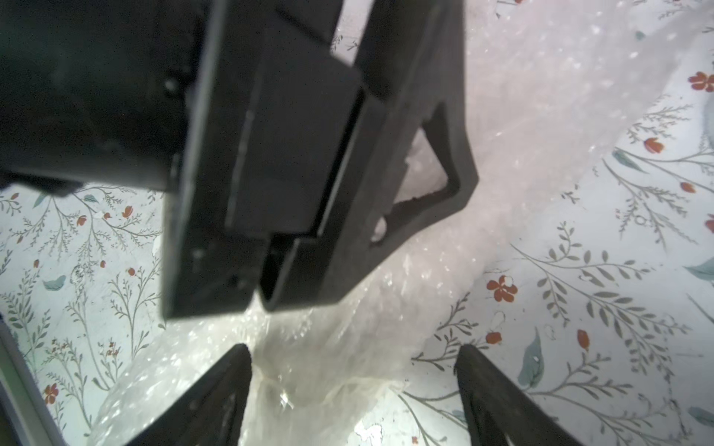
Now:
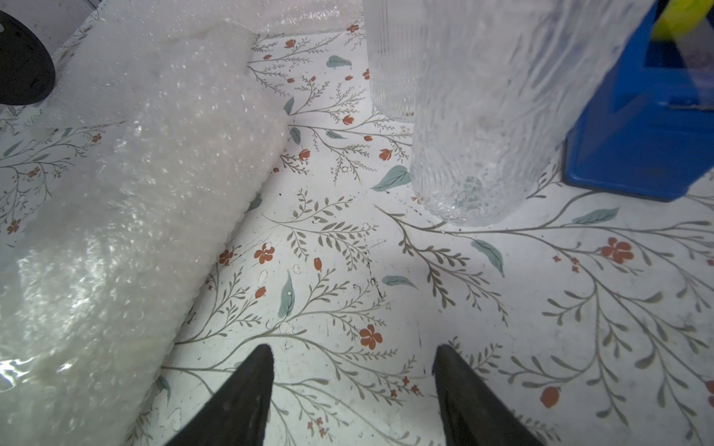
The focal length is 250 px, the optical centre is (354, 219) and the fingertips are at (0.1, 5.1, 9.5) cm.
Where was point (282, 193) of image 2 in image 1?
[534, 217]
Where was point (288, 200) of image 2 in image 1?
[543, 230]
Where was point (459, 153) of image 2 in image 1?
out of view
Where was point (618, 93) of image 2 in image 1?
out of view
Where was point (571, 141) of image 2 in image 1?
out of view
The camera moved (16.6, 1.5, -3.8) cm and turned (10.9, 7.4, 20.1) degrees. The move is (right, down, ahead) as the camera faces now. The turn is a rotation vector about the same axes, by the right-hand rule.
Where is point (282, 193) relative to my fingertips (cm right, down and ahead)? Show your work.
In image 1: (534, 217)
Lens distortion: small
Corrected for the turn = (534, 217) rotated by (-10.9, -7.4, -20.1) degrees = (486, 211)
Shift in x = 486 - 282 = 204 px
Pixels from centre = 486 - 354 = 132 px
Depth = (focal length × move right - pixels from centre × move ahead) / shift = (250 × 16.6 - 132 × (-3.8)) / 204 = (4150 - (-501.6)) / 204 = 4651.6 / 204 = 22.8 cm
Right of the camera ≈ -6.6 cm
Down from the camera ≈ -2.2 cm
Offset = (right, down, depth) - fingertips = (-6.6, -2.2, 22.8) - (0.1, 5.1, 9.5) = (-6.7, -7.3, 13.3) cm
Between the fingers? no
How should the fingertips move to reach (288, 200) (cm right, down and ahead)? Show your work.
In image 1: (543, 230)
Lens distortion: small
Corrected for the turn = (543, 230) rotated by (-10.9, -7.4, -20.1) degrees = (498, 219)
Shift in x = 498 - 288 = 210 px
Pixels from centre = 498 - 354 = 144 px
Depth = (focal length × move right - pixels from centre × move ahead) / shift = (250 × 16.6 - 144 × (-3.8)) / 210 = (4150 - (-547.2)) / 210 = 4697.2 / 210 = 22.4 cm
Right of the camera = (x - centre x) × depth / focal length = (288 - 354) × 22.4 / 250 = -5.9 cm
Down from the camera = (y - centre y) × depth / focal length = (200 - 219) × 22.4 / 250 = -1.7 cm
Offset = (right, down, depth) - fingertips = (-5.9, -1.7, 22.4) - (0.1, 5.1, 9.5) = (-6.0, -6.8, 12.9) cm
Between the fingers? no
